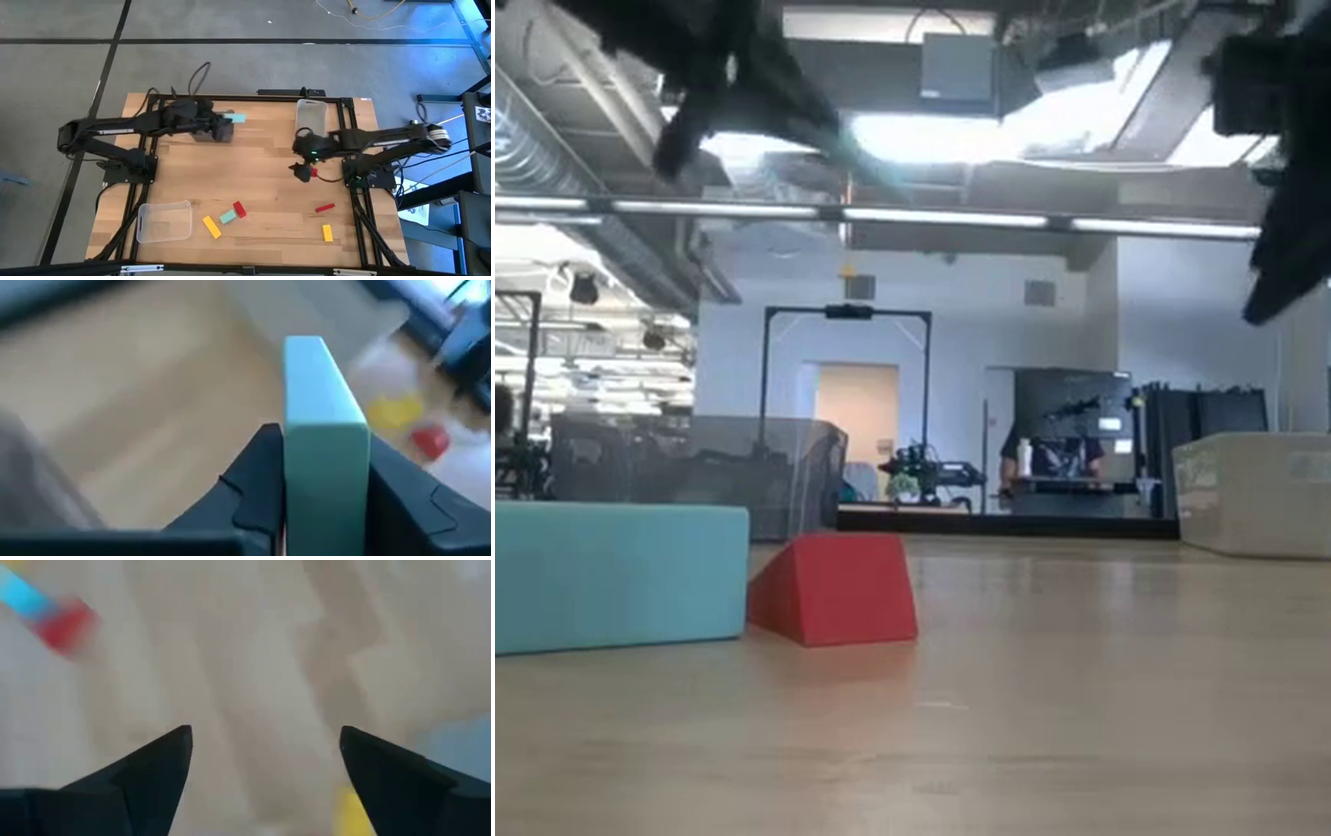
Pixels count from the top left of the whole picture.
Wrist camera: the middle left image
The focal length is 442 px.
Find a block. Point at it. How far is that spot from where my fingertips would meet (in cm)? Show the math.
Where the fingertips would meet: pixel (314, 449), depth ≈ 11.0 cm
Block: pixel (319, 418), depth ≈ 7.7 cm
Ahead = object depth - fingertip depth = 7.7 - 11.0 = -3.3 cm
Right of the fingertips ≈ -0.2 cm
Down from the fingertips ≈ -1.1 cm
Straight-line distance = sqrt(ahead^2 + right^2 + down^2) = sqrt((-3.3)^2 + (-0.2)^2 + (-1.1)^2) = 3.5 cm
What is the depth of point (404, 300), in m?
0.690
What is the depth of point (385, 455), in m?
0.085
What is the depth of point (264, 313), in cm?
51.1
